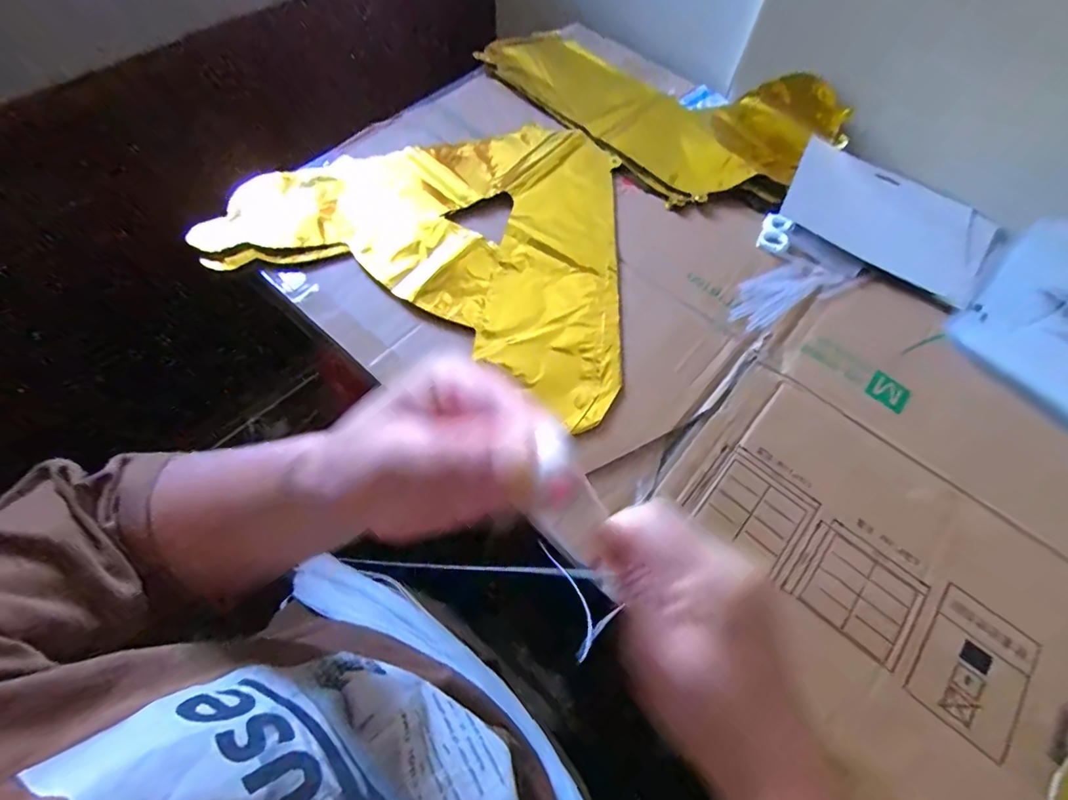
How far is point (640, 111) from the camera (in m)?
0.560
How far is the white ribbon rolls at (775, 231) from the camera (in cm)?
50.2
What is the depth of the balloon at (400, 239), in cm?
48.2
